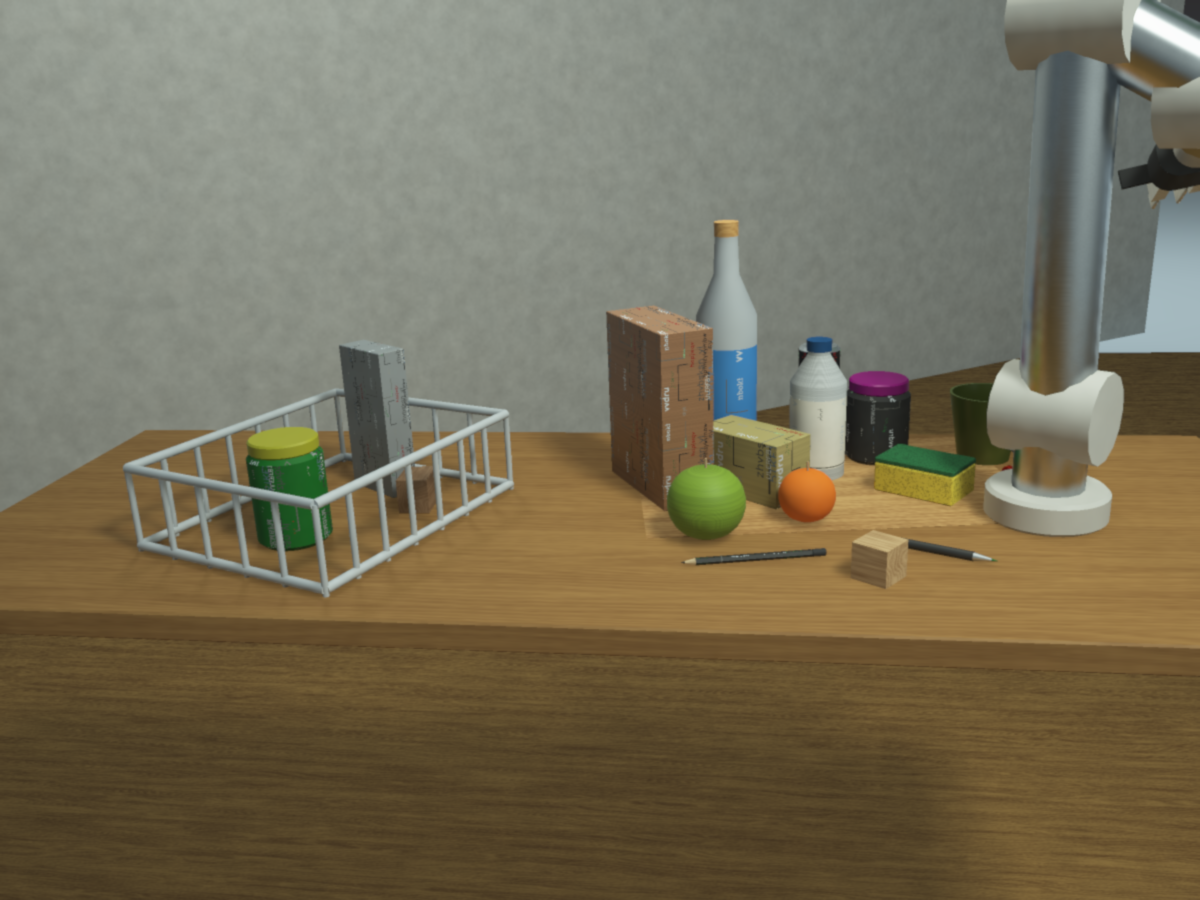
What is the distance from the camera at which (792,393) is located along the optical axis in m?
1.31

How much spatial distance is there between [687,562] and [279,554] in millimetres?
406

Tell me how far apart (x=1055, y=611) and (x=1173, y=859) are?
1.37 m

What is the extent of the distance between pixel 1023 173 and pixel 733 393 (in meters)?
4.49

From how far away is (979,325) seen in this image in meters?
5.37

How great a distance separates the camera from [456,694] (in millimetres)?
2668

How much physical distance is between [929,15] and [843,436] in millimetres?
4053

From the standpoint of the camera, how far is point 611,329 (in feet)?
4.29

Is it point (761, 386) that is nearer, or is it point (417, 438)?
point (417, 438)

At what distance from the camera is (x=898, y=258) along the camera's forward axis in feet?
16.44

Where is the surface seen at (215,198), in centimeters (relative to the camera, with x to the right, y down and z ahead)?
(-125.4, -82.0, 356.5)

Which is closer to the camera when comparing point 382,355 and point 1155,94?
point 1155,94

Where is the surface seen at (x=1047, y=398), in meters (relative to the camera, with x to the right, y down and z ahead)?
(0.456, -0.052, 1.113)

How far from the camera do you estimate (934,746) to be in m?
2.38

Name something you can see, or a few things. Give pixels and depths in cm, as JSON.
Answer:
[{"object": "box", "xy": [376, 408], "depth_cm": 129.6}, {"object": "jar", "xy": [876, 414], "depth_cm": 133.7}]

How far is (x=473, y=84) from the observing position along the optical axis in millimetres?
3868

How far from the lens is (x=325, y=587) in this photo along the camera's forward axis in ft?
3.49

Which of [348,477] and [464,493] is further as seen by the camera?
[348,477]
